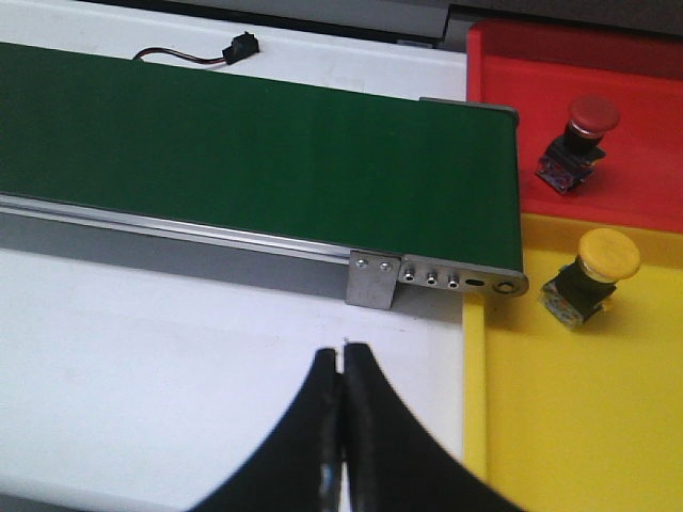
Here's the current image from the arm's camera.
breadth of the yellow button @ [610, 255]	3.7 centimetres
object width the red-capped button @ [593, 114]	3.6 centimetres
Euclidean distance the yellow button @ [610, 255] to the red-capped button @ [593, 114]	12.9 centimetres
